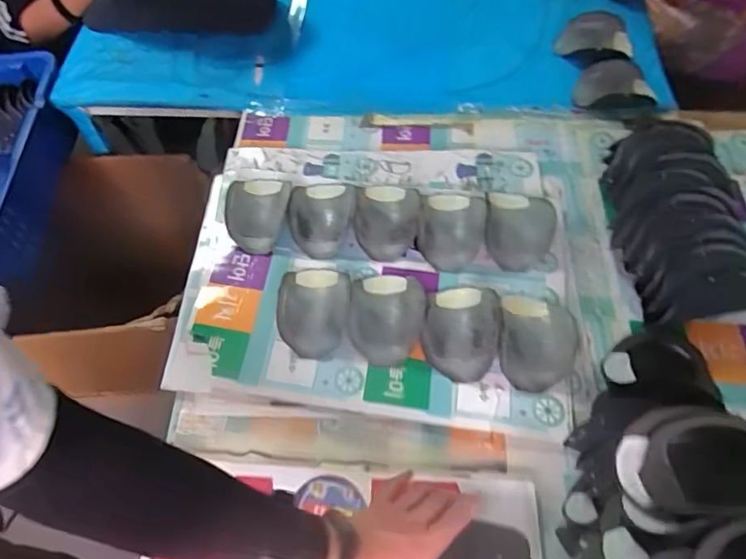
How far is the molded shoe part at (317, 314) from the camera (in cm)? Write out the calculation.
Edges: (312, 267), (312, 360)
Actual size: about 13.3 cm
Size in pixels = 360 - 267 = 93 px
Focal length: about 540 px
Distance = focal length * actual size / size in pixels = 540 * 13.3 / 93 = 77.2 cm
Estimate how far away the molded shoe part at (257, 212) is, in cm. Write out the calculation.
Edges: (257, 178), (257, 254)
Actual size: about 12.3 cm
Size in pixels = 254 - 178 = 76 px
Distance = focal length * actual size / size in pixels = 540 * 12.3 / 76 = 87.4 cm
